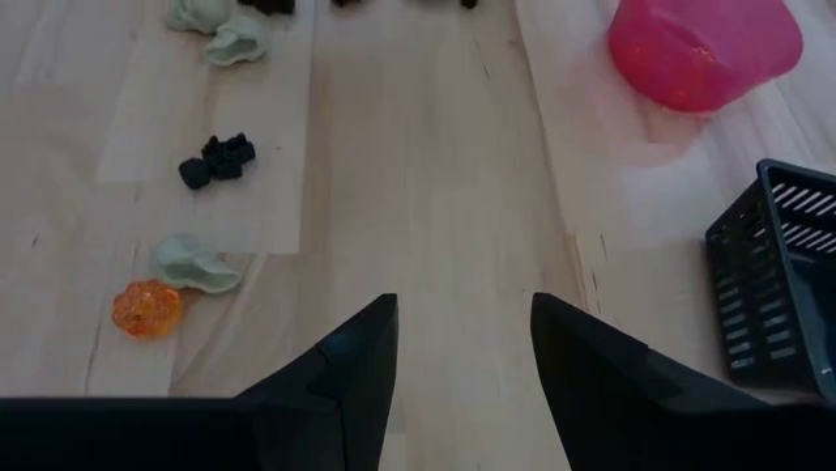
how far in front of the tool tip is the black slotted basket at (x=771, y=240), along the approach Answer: 8.2 centimeters.
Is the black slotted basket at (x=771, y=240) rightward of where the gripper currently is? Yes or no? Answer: Yes.
